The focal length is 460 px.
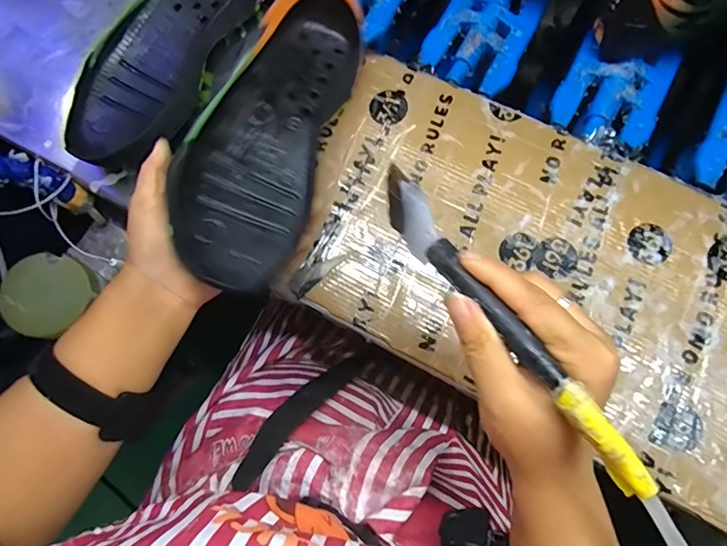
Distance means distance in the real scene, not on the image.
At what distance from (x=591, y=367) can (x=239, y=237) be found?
23.8cm

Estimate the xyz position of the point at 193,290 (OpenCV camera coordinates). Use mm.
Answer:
(-118, 12, 320)

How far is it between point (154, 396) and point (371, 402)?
0.622 feet

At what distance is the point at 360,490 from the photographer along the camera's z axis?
342 millimetres

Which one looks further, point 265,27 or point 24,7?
point 24,7

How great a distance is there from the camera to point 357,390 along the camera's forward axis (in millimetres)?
437

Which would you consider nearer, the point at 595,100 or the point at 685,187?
the point at 685,187

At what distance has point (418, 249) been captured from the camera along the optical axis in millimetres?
254

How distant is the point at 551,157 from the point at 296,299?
0.25 metres

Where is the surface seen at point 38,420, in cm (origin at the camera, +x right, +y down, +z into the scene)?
(-20.0, 9.1, 28.3)

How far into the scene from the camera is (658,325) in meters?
0.36

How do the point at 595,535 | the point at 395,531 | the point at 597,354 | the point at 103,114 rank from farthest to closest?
the point at 103,114 > the point at 395,531 > the point at 595,535 > the point at 597,354

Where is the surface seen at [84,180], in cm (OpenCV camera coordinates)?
(-25.4, -8.4, 42.0)

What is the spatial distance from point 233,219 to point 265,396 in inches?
7.12

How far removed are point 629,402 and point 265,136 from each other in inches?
13.67

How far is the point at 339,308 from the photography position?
1.243 feet

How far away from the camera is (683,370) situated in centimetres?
34.8

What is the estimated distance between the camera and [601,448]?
0.19m

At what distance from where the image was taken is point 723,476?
33.2 centimetres

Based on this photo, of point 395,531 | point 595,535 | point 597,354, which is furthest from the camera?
point 395,531

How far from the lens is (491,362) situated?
21.4cm

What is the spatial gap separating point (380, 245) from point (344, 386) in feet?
0.45
